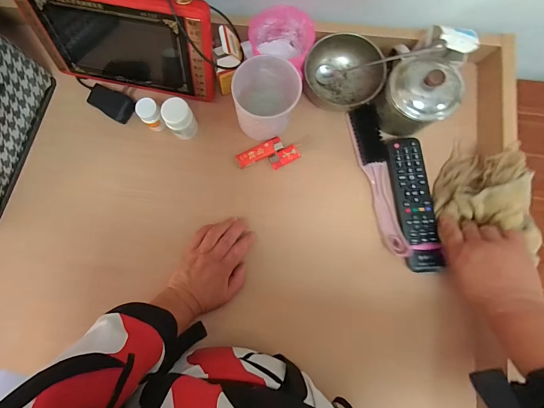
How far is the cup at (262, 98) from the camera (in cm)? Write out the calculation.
Edge pixels: (264, 55), (264, 140)
Physical span ≈ 12.6 cm
Apparent span = 140 - 55 = 85 px
Focal length ≈ 310 px
Depth = focal length * physical span / apparent span = 310 * 12.6 / 85 = 46.0 cm
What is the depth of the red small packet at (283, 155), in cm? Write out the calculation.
Edge pixels: (270, 163), (298, 149)
Physical span ≈ 5.0 cm
Apparent span = sqrt((298 - 270)^2 + (163 - 149)^2) = 31 px
Depth = focal length * physical span / apparent span = 310 * 5.0 / 31 = 50.0 cm
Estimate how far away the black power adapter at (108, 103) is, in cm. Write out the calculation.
Edge pixels: (90, 89), (133, 113)
Physical span ≈ 8.2 cm
Apparent span = sqrt((133 - 90)^2 + (113 - 89)^2) = 49 px
Depth = focal length * physical span / apparent span = 310 * 8.2 / 49 = 51.9 cm
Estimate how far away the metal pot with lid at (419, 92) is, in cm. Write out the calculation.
Edge pixels: (376, 97), (463, 96)
Physical span ≈ 12.3 cm
Apparent span = sqrt((463 - 376)^2 + (97 - 96)^2) = 87 px
Depth = focal length * physical span / apparent span = 310 * 12.3 / 87 = 43.8 cm
